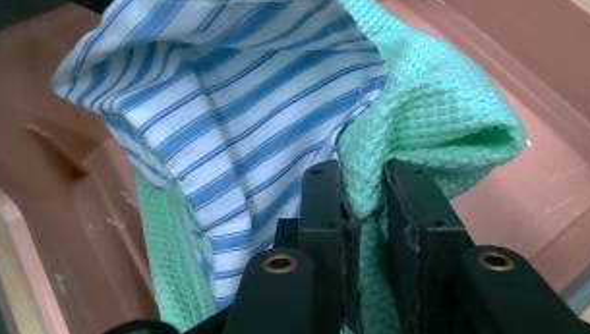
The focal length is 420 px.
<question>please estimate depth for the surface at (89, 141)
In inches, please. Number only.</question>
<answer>8.8</answer>
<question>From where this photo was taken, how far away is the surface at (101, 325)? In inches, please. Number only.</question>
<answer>6.5</answer>
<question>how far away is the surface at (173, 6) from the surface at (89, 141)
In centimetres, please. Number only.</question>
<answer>15.9</answer>
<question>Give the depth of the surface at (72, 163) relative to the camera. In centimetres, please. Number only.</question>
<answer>21.4</answer>
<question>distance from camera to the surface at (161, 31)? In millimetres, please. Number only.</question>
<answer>90</answer>
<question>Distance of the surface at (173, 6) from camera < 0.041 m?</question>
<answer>no</answer>
